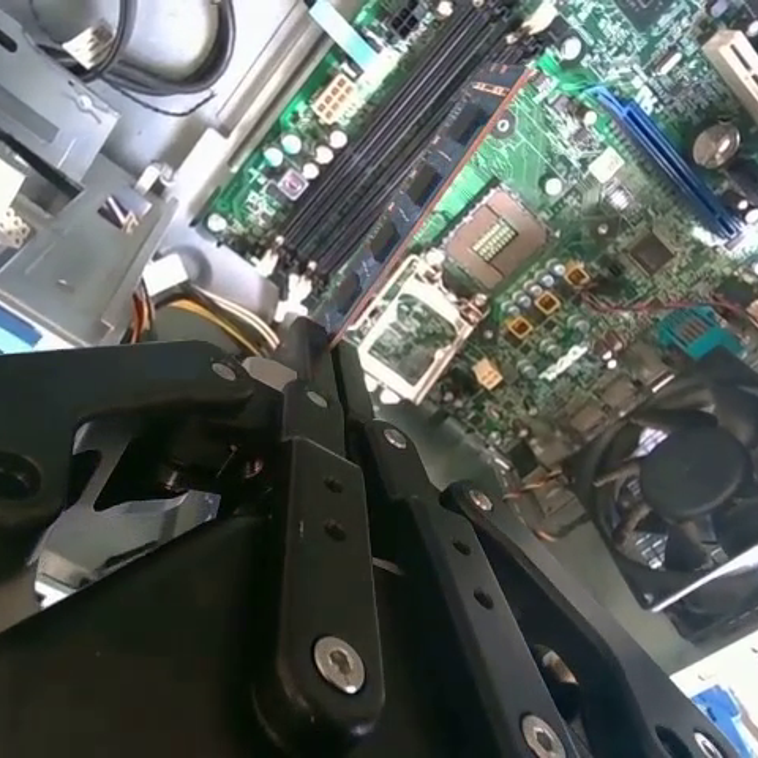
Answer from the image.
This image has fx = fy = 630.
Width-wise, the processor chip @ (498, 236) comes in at 39 millimetres.
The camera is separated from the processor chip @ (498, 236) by 309 millimetres.
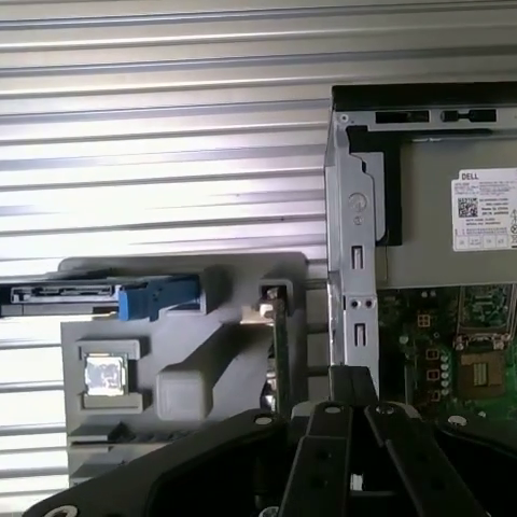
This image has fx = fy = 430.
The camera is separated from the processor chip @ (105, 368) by 361 millimetres.
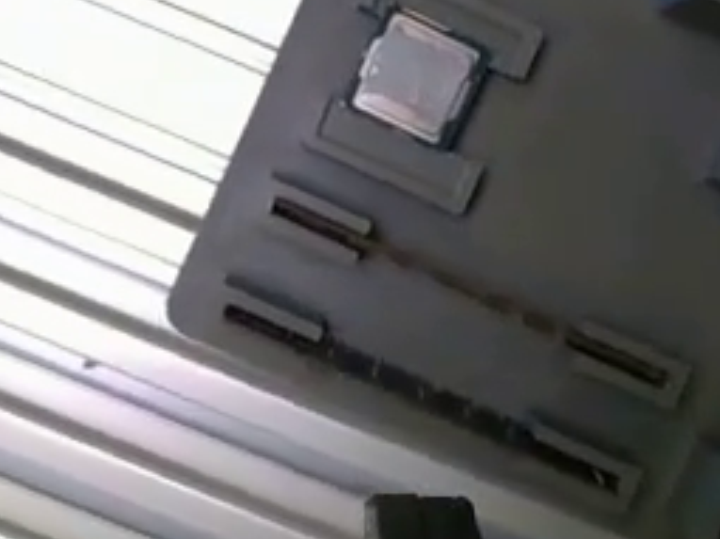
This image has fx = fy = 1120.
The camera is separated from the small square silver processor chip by 350 millimetres.
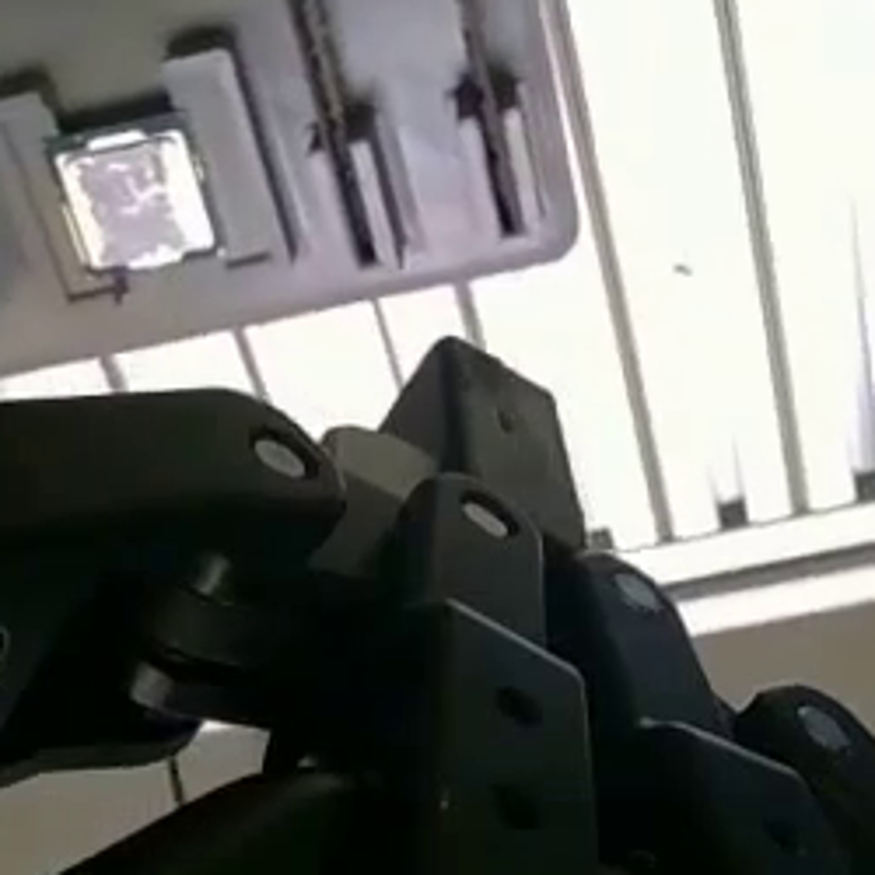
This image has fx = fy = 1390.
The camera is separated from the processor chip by 339 millimetres.
